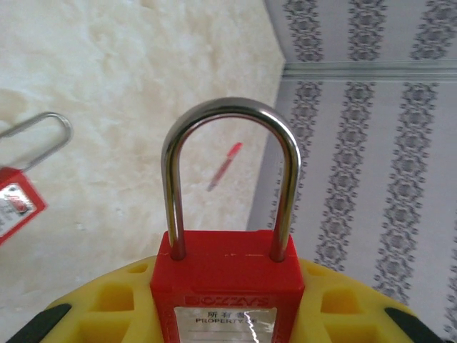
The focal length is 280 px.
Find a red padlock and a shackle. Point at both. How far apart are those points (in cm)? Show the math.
Red padlock: pixel (226, 291), depth ≈ 7.0 cm
Shackle: pixel (224, 107), depth ≈ 6.1 cm
Offset across the image ≈ 4.4 cm
Depth offset = 7.0 - 6.1 = 0.9 cm
Straight-line distance = sqrt(offset across the image^2 + depth offset^2) = sqrt(4.4^2 + 0.9^2) = 4.5 cm
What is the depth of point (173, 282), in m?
0.07
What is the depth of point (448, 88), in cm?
65.6
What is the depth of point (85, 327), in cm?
6.0
